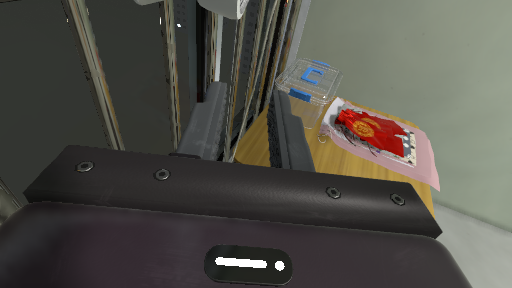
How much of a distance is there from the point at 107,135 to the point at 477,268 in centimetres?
155.1

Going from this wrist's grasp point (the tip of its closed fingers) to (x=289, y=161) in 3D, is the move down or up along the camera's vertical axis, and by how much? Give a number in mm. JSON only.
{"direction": "down", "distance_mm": 36}

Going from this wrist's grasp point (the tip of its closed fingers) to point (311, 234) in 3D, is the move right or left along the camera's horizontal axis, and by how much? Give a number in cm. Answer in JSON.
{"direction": "right", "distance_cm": 1.9}

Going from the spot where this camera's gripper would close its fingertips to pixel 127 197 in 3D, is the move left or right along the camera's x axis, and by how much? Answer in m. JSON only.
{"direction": "left", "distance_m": 0.027}

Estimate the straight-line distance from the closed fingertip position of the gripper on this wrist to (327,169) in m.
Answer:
0.651

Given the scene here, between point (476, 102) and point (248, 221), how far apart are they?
1.349m

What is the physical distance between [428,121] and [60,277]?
1389 mm

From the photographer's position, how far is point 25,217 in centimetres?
5.4

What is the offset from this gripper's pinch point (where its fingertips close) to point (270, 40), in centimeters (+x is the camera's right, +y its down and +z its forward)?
(5.3, -31.0, 65.3)

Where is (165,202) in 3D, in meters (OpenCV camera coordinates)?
(-0.023, 0.015, 0.063)

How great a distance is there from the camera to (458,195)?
1306 mm

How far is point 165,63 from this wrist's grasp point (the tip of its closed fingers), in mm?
271

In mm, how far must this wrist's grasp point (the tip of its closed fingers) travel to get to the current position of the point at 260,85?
786

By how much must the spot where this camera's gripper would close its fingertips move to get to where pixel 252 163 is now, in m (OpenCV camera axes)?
(-0.005, 0.086, 0.571)

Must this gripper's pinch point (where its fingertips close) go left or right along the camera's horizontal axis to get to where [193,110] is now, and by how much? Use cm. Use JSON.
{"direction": "left", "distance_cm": 2.5}

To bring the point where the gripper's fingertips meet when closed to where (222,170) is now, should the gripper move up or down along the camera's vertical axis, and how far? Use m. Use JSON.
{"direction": "down", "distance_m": 0.037}

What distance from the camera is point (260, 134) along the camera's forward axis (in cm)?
83.7

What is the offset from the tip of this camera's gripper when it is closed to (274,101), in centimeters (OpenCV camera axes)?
(1.6, 0.4, -1.7)

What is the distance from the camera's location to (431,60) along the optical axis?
3.313ft

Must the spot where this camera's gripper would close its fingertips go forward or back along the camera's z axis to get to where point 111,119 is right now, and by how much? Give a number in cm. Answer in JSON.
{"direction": "forward", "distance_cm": 14.5}
